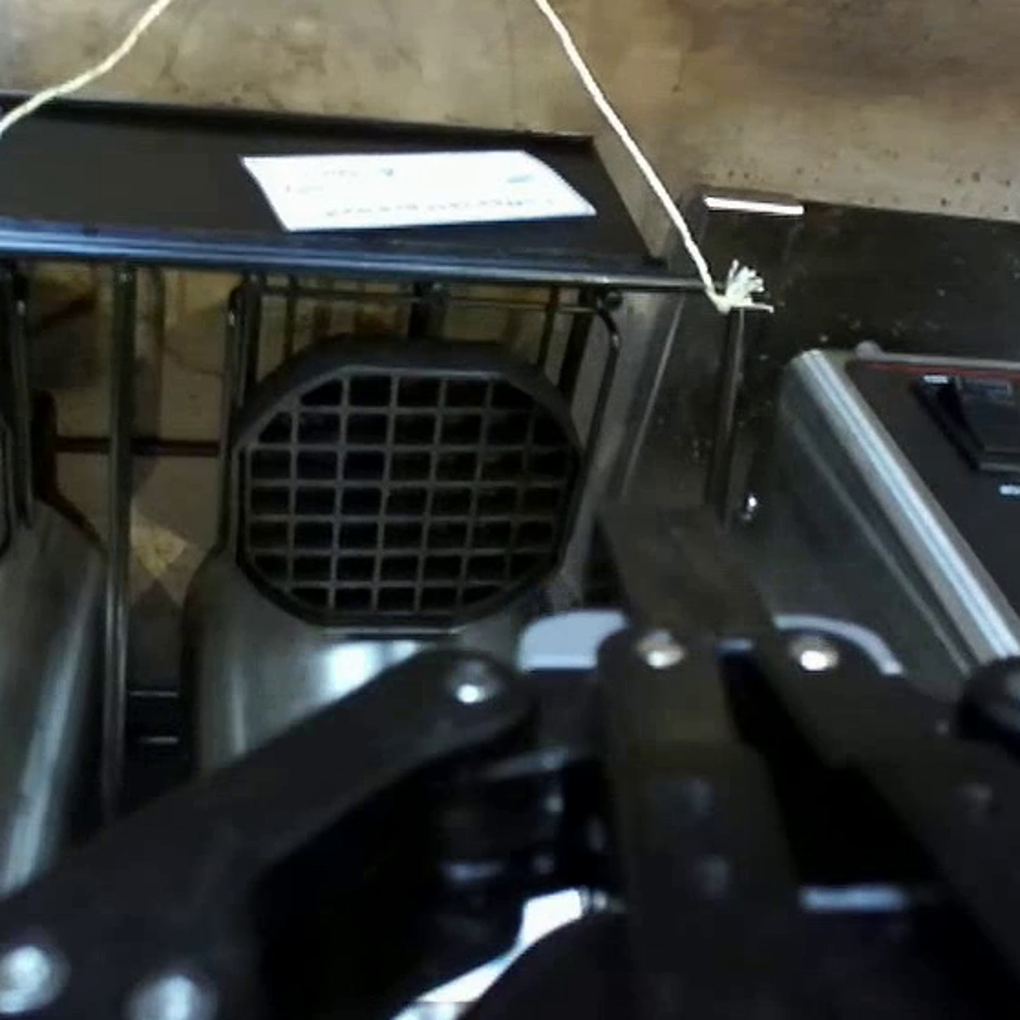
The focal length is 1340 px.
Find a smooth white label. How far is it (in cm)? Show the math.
Position in the image: (337, 192)
Edge pixels: (264, 194), (571, 186)
Size in the image = √((571 − 264)² + (194 − 186)²) = 307 px
True size ≈ 9.4 cm
Depth = focal length × true size / size in the image = 1340 × 9.4 / 307 = 41.0 cm
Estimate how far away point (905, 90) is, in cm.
45.6
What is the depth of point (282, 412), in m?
0.38
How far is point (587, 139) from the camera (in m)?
0.45
